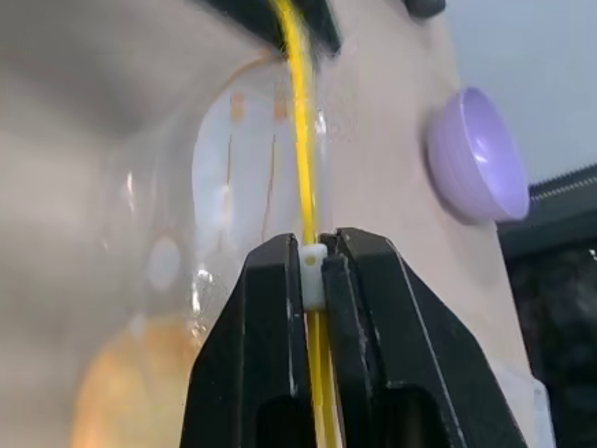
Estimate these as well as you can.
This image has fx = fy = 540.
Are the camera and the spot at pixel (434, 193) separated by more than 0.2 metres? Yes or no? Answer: yes
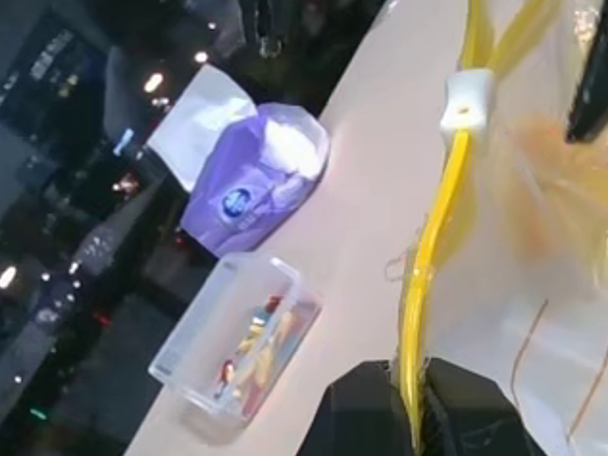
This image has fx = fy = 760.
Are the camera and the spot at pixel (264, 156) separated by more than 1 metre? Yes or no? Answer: no
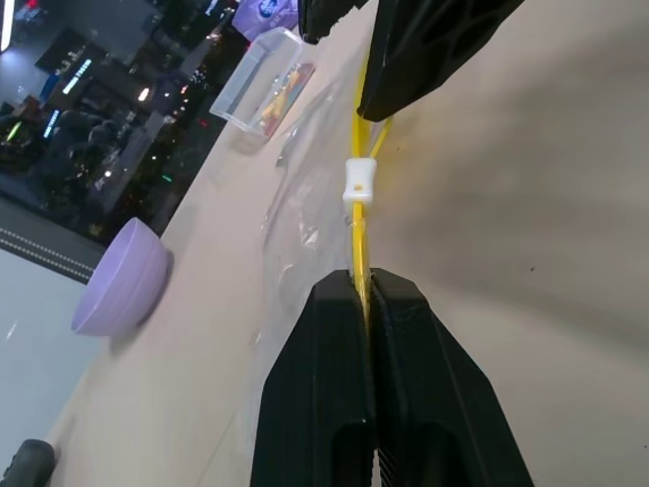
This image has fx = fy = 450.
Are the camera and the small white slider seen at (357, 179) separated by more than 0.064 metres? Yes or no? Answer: yes
